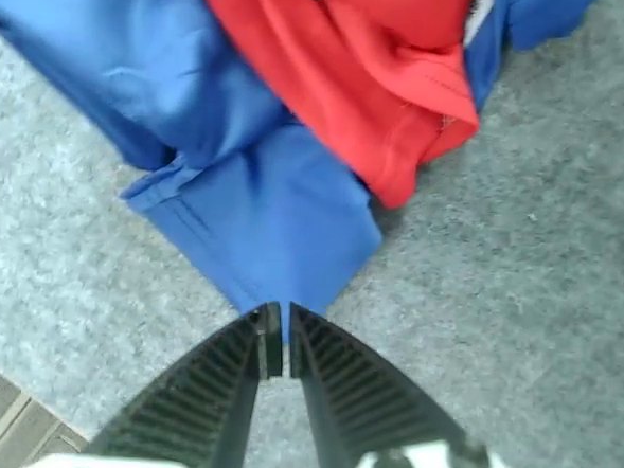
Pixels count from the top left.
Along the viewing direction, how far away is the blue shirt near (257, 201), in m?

about 0.206 m

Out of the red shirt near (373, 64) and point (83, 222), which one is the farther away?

point (83, 222)

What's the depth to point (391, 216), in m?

about 0.208 m

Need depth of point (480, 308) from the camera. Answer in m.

about 0.212 m

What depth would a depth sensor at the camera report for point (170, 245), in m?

about 0.218 m

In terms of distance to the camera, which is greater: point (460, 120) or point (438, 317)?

point (438, 317)

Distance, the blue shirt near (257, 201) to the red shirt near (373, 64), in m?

about 0.077 m

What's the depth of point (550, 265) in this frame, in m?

about 0.207 m

